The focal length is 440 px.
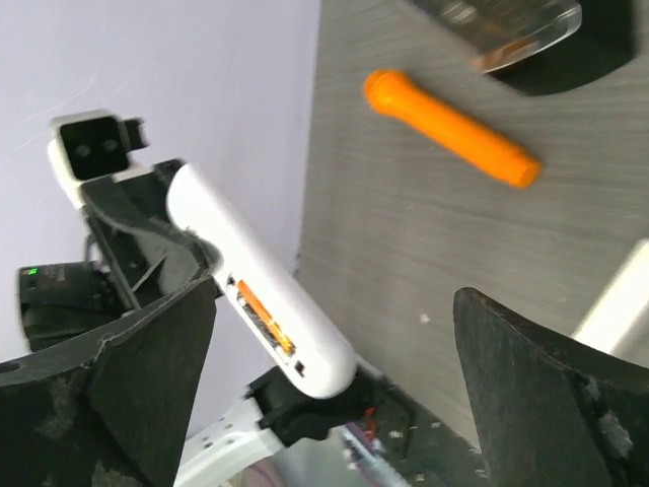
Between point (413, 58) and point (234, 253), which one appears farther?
point (413, 58)

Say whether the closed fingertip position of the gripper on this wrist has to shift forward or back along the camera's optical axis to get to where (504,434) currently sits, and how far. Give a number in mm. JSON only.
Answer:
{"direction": "back", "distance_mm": 48}

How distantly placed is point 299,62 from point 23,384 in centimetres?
76.1

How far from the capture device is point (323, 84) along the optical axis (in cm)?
67.4

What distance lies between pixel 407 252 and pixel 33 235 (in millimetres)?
517

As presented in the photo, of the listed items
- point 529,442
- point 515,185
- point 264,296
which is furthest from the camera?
point 515,185

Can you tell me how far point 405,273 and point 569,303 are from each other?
0.670 feet

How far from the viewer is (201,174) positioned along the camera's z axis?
9.44 inches

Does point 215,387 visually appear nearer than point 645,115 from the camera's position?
No

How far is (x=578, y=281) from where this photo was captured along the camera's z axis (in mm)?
335

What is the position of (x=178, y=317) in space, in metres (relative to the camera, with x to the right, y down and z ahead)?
(-0.040, 0.020, 0.121)

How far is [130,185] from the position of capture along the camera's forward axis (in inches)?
12.03

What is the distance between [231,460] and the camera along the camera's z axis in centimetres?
48.9

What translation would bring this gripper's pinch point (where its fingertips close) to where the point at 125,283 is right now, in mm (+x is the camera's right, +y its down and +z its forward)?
(-125, 7, 124)

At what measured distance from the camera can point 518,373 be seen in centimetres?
9.4

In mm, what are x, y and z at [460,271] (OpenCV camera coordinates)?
(140, 28, 443)

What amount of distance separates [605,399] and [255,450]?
49.5 centimetres

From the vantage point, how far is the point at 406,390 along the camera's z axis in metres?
0.523

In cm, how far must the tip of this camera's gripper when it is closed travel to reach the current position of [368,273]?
43.9

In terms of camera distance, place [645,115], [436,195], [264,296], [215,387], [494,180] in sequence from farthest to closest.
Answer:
[215,387], [436,195], [494,180], [645,115], [264,296]

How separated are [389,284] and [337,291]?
0.129 meters

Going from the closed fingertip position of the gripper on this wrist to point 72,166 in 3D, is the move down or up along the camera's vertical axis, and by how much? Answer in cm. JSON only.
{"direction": "up", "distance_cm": 6.9}

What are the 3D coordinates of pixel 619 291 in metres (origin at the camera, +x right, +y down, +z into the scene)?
(0.197, 0.032, 0.283)

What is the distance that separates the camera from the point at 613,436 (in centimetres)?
6.1

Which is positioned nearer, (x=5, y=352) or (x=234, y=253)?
(x=234, y=253)

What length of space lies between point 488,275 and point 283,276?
0.877 feet

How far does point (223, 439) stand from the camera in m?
0.492
